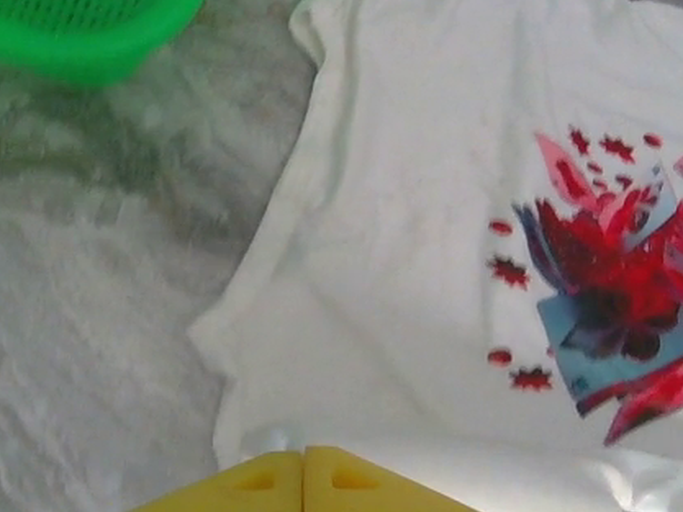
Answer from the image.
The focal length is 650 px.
**Question:** How far away from the viewer does pixel x=72, y=239 sit? Tell me briefly.
**Answer:** Somewhere near 13.4 inches.

**Question:** Straight-line distance, pixel x=72, y=239 to pixel x=269, y=46? Tell me briefly.
**Answer:** About 6.6 inches, straight-line.

**Question:** Estimate the distance between the camera and pixel x=120, y=504. Tell me briefly.
**Answer:** 12.4 inches or so.

**Question:** Please report the distance between the lens and pixel x=618, y=116. Tell me briefly.
**Answer:** 17.6 inches from the camera.

